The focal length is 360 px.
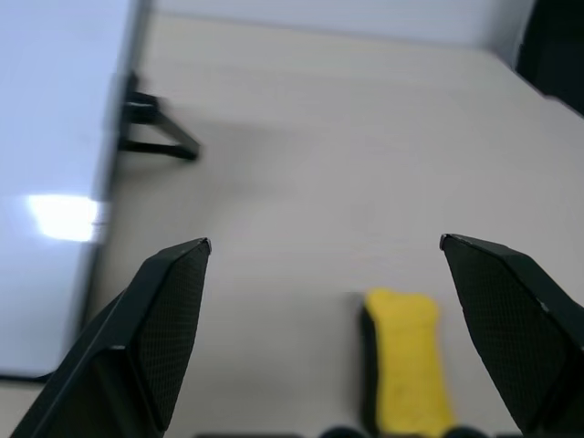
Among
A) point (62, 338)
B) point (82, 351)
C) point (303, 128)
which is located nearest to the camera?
point (82, 351)

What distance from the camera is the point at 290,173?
0.299 metres

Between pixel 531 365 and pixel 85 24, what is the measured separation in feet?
0.727

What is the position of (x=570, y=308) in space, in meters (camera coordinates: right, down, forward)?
(0.052, 0.017, 0.065)

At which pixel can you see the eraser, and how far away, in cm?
(402, 366), 18.0 cm

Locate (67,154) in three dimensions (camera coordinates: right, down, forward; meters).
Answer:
(-0.105, -0.031, 0.170)

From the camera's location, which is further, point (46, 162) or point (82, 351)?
point (46, 162)

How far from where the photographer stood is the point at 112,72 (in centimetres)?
17.6

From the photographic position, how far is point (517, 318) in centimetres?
7.1

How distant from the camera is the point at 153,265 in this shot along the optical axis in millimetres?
75

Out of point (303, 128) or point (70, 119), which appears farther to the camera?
point (303, 128)

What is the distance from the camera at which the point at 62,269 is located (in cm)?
16.2

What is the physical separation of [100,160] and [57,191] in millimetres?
24

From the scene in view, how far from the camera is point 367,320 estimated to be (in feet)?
0.687

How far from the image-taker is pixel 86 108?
0.173m

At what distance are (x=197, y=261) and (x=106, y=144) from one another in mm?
113

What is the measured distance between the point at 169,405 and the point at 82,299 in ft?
0.371

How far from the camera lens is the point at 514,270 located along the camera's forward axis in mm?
74
